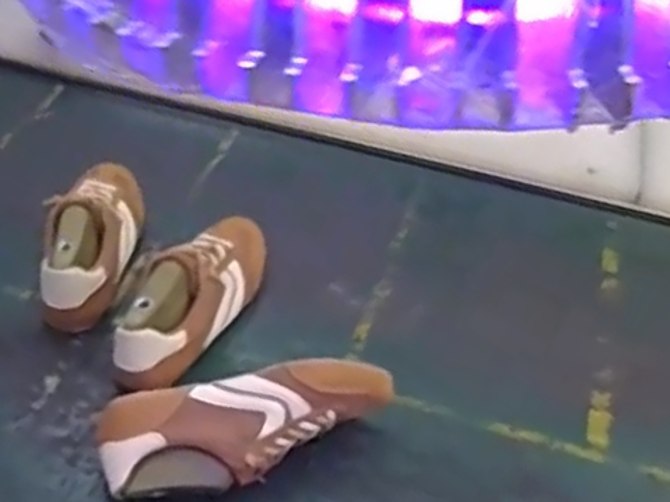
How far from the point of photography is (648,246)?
3.788 ft

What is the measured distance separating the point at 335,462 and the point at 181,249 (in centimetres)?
27.5

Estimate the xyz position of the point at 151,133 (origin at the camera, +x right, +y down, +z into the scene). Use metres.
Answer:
(-0.254, -0.163, 1.240)

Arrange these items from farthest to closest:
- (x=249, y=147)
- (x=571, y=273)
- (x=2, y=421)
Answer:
(x=249, y=147)
(x=571, y=273)
(x=2, y=421)

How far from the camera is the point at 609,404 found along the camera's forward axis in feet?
3.054

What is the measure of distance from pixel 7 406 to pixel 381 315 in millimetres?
401

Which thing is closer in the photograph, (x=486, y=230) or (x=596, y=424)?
(x=596, y=424)

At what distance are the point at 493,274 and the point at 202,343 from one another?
37.6cm

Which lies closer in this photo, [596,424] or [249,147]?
[596,424]

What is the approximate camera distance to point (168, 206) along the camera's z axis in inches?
45.67

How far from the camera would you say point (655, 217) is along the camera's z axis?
3.887 ft

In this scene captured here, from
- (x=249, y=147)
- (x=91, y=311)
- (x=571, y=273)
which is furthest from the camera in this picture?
(x=249, y=147)

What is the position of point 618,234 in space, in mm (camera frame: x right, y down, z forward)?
(372, -22, 1167)

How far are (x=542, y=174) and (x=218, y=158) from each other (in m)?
0.434

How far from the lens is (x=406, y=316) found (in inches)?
39.56

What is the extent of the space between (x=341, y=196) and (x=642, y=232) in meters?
0.397

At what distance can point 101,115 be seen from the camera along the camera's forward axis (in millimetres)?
1264

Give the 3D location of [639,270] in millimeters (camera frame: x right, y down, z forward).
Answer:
(384, 25, 1124)

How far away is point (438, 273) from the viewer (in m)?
1.073

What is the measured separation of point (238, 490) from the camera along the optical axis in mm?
800

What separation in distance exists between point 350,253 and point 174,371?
12.08 inches

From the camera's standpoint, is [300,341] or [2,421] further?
[300,341]

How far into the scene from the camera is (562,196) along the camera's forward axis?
1.205 m
